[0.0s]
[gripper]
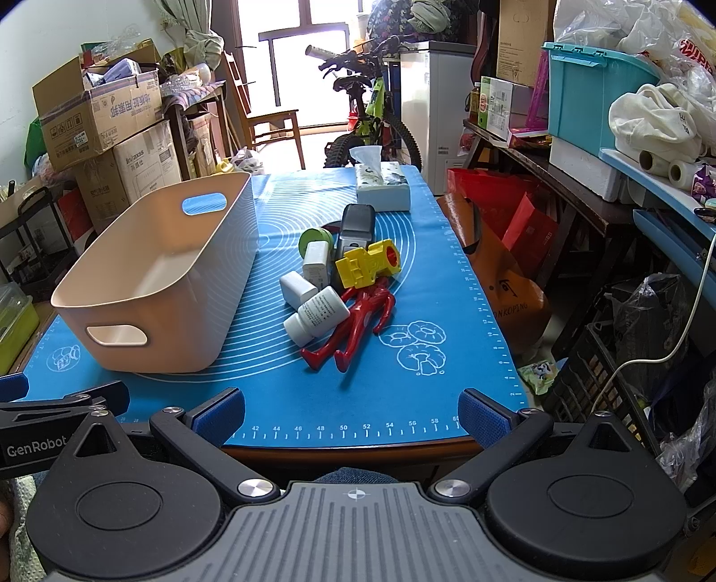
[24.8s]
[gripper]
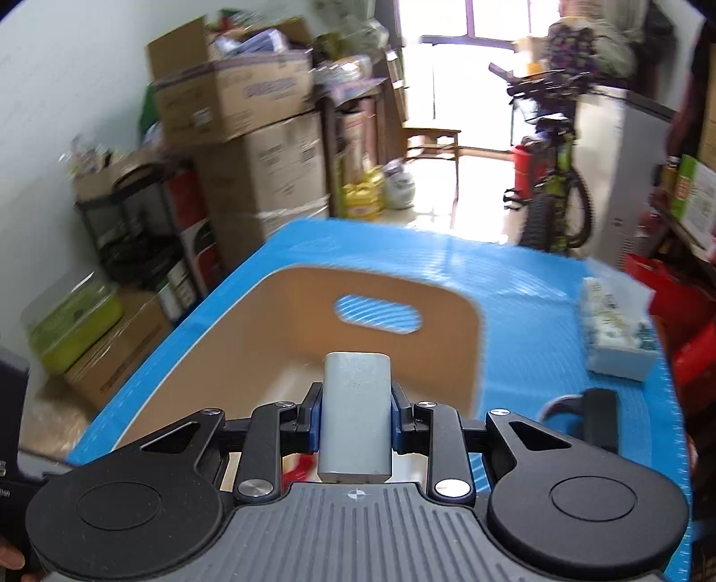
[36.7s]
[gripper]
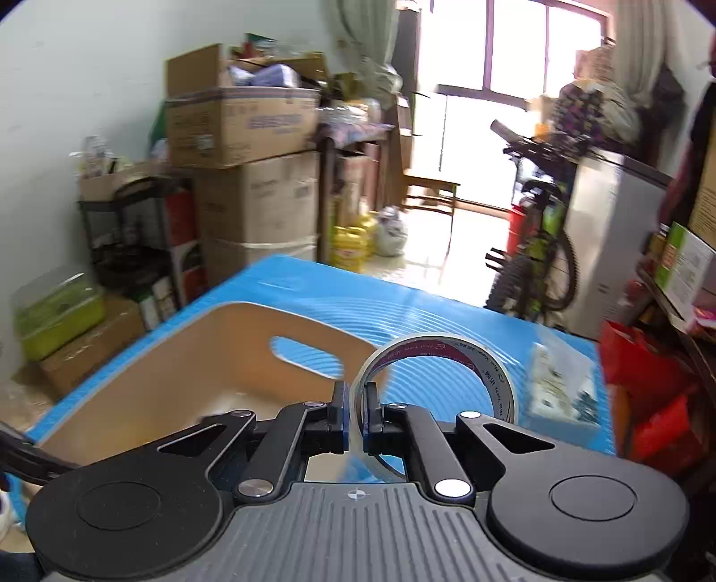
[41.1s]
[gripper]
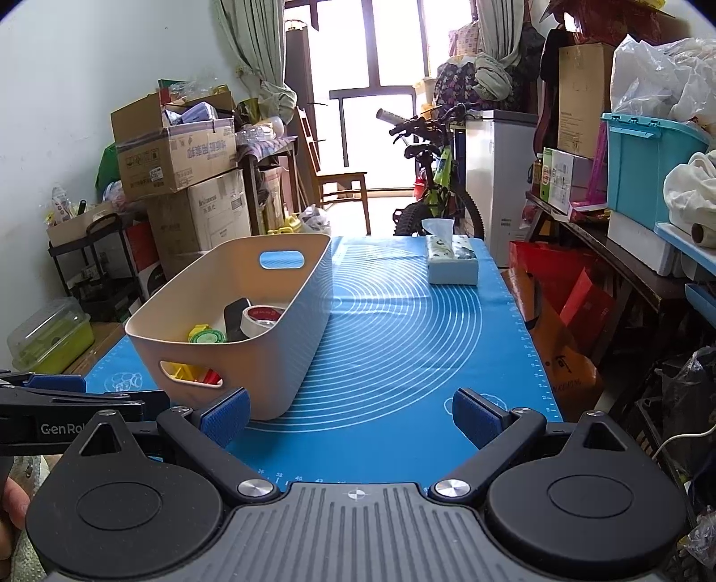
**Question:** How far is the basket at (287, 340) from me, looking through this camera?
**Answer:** approximately 32.9 cm

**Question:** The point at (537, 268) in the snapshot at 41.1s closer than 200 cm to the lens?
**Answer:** yep

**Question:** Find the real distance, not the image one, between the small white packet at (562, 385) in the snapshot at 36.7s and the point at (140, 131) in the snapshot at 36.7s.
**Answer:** approximately 164.1 cm

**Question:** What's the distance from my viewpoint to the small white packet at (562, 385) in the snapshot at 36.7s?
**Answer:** approximately 34.0 cm

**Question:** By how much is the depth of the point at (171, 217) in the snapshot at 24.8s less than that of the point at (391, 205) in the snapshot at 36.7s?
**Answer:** 104.9 cm

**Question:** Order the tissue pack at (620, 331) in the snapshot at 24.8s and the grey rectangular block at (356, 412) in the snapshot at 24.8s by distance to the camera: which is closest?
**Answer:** the grey rectangular block

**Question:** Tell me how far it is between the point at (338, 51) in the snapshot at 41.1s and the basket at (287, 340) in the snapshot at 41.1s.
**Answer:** approximately 343.3 cm

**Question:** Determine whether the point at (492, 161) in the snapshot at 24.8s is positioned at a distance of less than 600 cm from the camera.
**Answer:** yep

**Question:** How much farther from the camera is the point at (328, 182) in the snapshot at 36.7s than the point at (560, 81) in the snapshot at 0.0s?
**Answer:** 71.4 cm

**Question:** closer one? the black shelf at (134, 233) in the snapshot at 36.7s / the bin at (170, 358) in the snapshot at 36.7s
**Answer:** the bin

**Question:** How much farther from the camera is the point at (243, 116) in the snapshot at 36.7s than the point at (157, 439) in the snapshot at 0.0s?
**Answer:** 70.4 cm

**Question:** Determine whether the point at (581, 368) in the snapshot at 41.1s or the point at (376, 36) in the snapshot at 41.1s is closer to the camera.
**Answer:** the point at (581, 368) in the snapshot at 41.1s

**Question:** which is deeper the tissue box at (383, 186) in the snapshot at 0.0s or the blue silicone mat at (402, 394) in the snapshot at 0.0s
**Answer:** the tissue box

